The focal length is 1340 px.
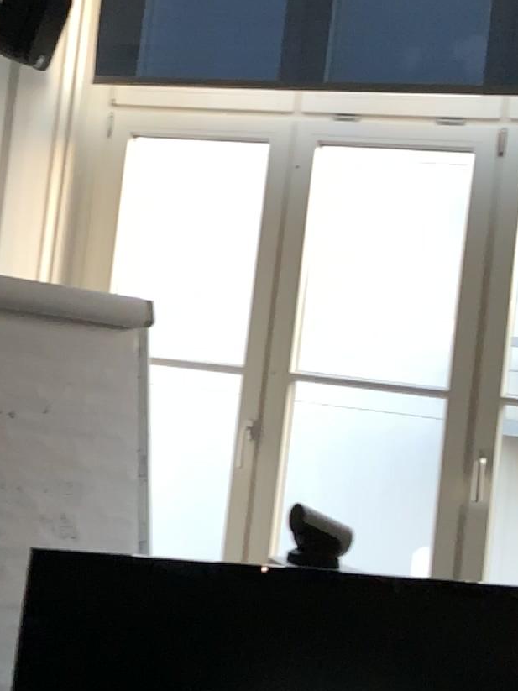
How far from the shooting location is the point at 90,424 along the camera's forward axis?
3158mm

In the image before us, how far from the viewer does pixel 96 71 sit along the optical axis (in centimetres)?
423

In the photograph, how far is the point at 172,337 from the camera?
4390mm

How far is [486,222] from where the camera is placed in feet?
12.9

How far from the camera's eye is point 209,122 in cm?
421

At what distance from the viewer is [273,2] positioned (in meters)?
4.19

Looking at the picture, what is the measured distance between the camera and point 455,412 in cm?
397

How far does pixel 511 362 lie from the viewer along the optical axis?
393 cm

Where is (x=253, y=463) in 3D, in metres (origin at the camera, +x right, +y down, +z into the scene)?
(-0.02, 0.36, 4.22)

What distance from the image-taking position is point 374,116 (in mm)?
4060
